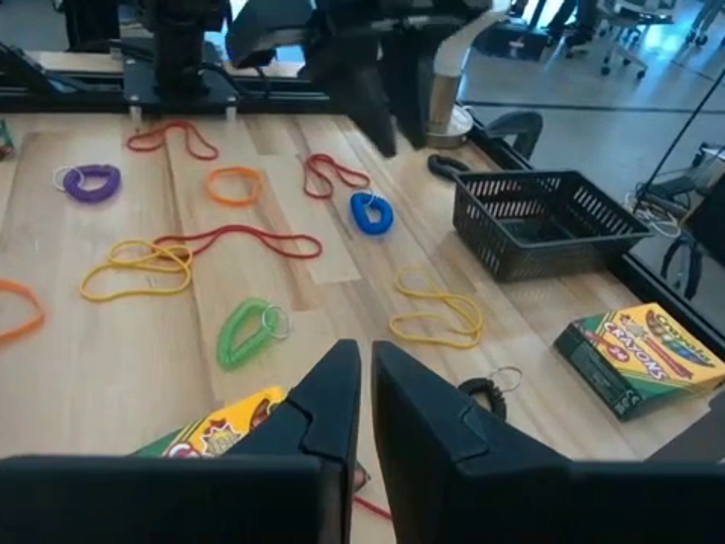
Does the point at [574, 98] fall at a range of less than 600 centimetres from the camera?
=> Yes.
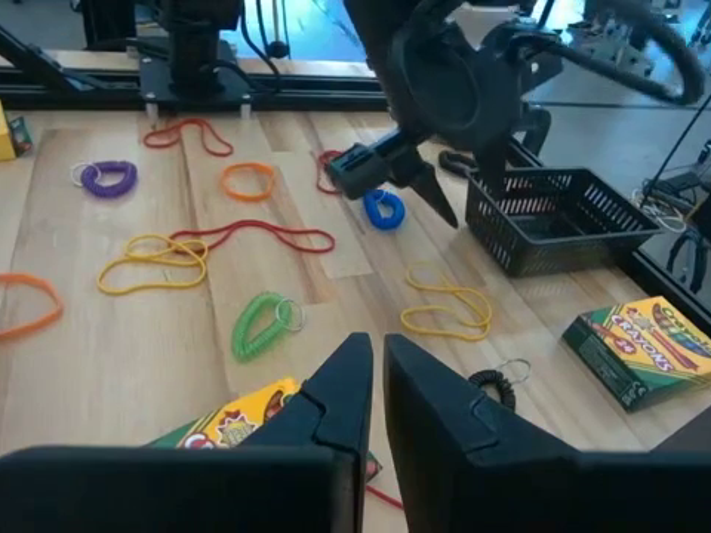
Does the point at [289, 122] fall at a range of less than 140 centimetres from the camera?
=> Yes.
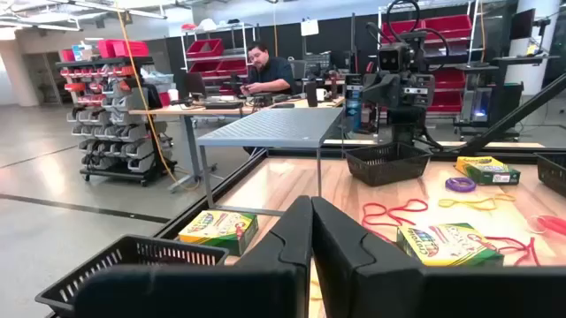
Does the point at [25, 124] fall at a range of less than 250 centimetres from the camera?
=> No.
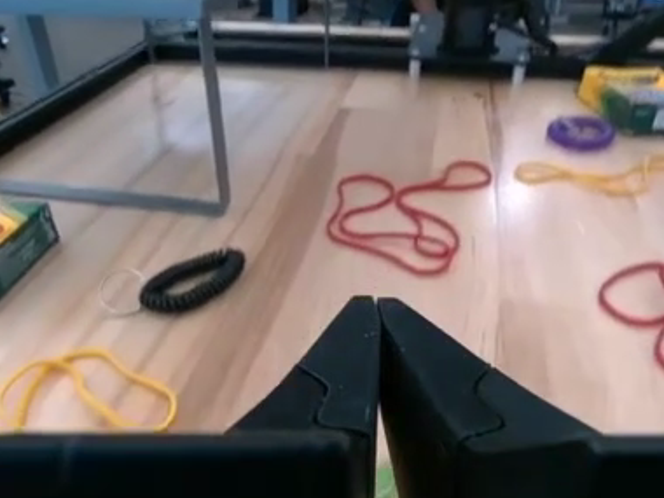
Does the point at [629, 116] fall at a range of less than 70 centimetres from the camera?
=> Yes.
